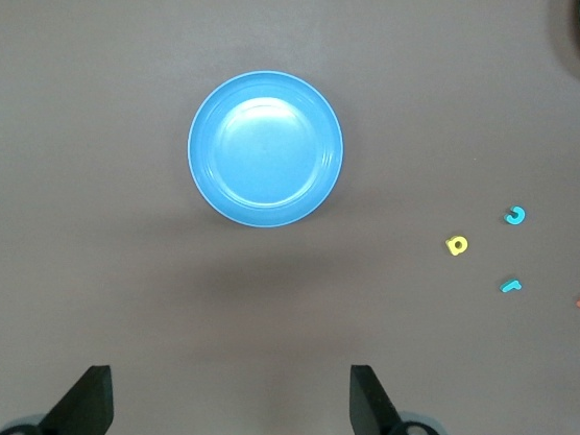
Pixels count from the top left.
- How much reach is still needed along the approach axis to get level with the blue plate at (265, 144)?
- 38 centimetres.
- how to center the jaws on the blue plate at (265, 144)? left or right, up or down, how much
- Right 2 centimetres and up 13 centimetres.
